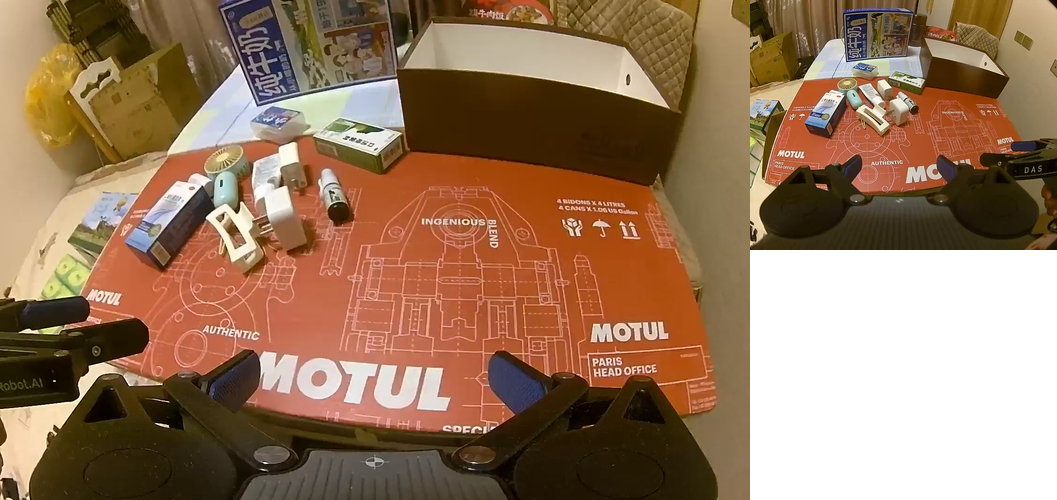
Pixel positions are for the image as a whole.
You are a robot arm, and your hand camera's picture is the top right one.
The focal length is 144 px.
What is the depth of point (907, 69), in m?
0.557
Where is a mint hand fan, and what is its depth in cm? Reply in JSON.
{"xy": [847, 85], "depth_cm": 40.4}
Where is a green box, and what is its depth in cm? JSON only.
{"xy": [906, 82], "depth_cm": 44.8}
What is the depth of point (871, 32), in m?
0.477
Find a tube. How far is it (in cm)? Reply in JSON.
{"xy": [870, 93], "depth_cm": 42.0}
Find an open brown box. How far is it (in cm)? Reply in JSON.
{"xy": [962, 76], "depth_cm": 44.5}
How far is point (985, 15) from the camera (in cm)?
65.7
